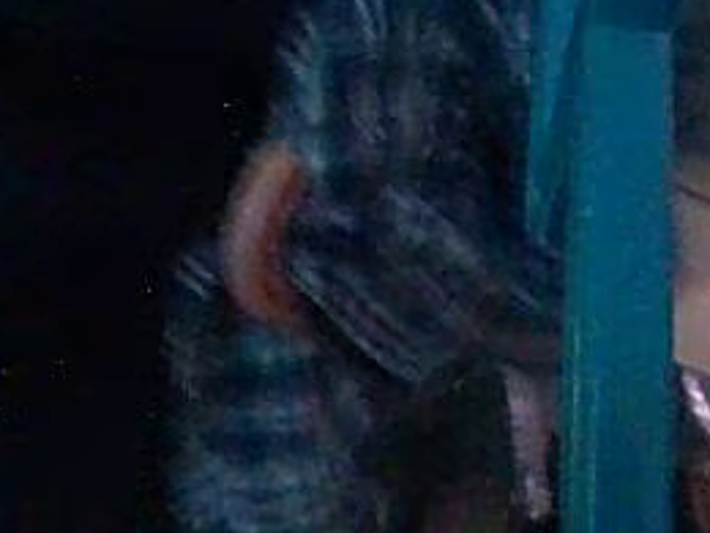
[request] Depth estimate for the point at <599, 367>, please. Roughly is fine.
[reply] 70 mm
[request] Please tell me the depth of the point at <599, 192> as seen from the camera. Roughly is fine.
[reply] 76 mm
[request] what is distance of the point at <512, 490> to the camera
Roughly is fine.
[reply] 68 mm
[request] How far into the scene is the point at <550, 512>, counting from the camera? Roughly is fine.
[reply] 67 mm
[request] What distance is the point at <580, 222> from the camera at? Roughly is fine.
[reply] 75 mm
